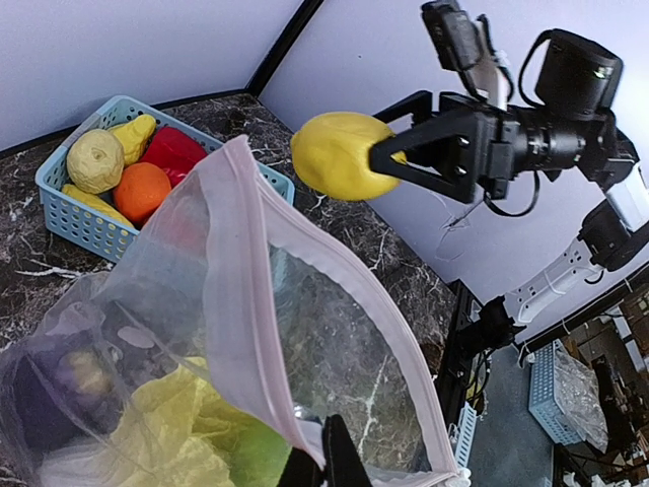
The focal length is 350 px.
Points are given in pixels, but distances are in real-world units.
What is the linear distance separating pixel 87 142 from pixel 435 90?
65.8 cm

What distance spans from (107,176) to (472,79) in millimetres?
355

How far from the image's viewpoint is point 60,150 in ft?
0.981

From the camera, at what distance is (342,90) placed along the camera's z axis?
30.08 inches

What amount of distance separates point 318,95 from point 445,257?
1.671 ft

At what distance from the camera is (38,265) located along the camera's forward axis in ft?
0.975

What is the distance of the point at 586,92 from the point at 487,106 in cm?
8.9

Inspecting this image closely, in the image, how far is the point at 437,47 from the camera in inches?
8.80

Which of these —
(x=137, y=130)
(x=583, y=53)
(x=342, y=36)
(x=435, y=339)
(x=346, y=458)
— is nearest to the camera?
(x=346, y=458)

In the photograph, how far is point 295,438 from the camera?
0.245ft

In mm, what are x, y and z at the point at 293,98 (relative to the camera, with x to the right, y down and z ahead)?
(-56, -368, 826)

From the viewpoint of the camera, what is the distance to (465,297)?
0.806 metres

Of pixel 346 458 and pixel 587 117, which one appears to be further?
pixel 587 117

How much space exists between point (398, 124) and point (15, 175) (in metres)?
0.698

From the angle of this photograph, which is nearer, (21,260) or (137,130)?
(21,260)

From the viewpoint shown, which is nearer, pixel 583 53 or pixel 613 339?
pixel 583 53

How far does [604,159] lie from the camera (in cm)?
22.7

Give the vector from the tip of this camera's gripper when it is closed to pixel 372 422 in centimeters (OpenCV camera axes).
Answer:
(7.6, 18.9, 33.9)

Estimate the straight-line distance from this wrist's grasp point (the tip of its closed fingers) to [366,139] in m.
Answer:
0.182

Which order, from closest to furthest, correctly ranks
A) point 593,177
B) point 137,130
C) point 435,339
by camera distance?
point 593,177
point 137,130
point 435,339

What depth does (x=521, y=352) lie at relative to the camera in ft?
2.664

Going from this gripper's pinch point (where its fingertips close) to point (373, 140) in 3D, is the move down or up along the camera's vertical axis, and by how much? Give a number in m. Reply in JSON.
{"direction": "up", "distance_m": 0.124}

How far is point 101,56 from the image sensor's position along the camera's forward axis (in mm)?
390

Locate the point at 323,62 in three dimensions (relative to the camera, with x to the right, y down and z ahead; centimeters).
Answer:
(2.0, -43.3, 75.1)

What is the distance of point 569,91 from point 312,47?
26.92 inches

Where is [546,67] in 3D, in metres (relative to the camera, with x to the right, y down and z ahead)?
(0.183, -0.141, 0.210)

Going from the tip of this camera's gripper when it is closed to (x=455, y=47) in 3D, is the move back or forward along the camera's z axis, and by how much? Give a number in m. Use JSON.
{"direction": "forward", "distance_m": 0.108}
